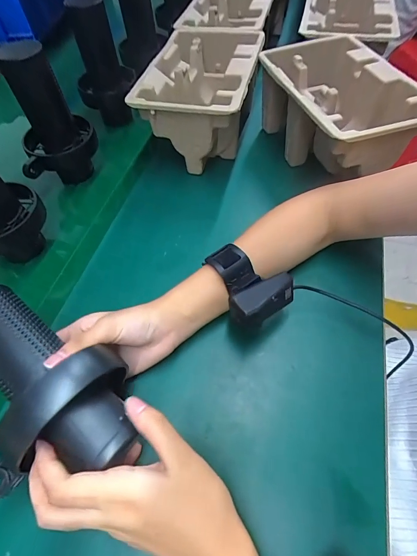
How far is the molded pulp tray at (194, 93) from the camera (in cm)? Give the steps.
Edge pixels: (194, 28), (194, 175)
Physical size ≈ 22.5 cm
Size in the image = 175 - 28 = 147 px
Focal length ≈ 310 px
Depth = focal length × physical size / size in the image = 310 × 22.5 / 147 = 47.4 cm
